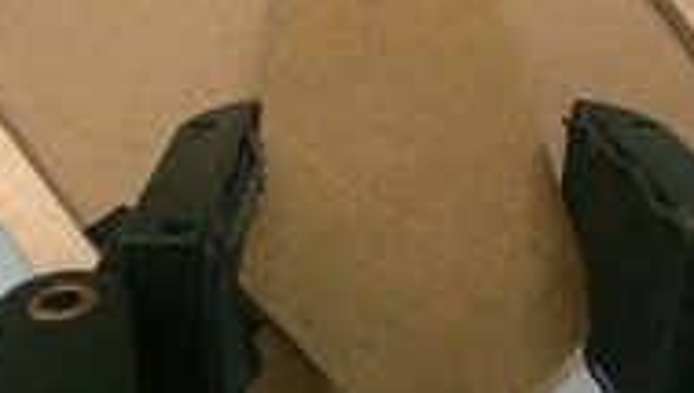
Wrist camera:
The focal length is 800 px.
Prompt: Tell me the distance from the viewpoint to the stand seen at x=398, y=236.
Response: approx. 8.7 cm

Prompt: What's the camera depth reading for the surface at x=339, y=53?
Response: approx. 10.1 cm

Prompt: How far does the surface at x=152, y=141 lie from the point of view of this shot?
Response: approx. 11.6 cm

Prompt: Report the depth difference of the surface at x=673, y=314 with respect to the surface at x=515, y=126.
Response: approx. -2.6 cm

